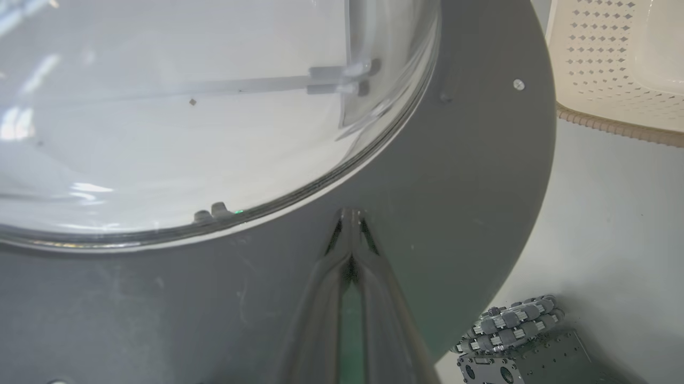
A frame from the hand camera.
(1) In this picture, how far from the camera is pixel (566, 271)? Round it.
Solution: 16 in
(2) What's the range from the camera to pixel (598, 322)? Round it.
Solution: 14 in
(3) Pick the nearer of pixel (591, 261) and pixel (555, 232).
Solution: pixel (591, 261)
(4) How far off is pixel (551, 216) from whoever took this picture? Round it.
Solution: 17 in
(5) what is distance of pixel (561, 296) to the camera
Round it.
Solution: 16 in
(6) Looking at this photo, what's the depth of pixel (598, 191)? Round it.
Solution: 14 in
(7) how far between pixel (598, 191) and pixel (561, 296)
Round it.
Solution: 7 in
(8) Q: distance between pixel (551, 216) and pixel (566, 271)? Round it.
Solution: 3 in
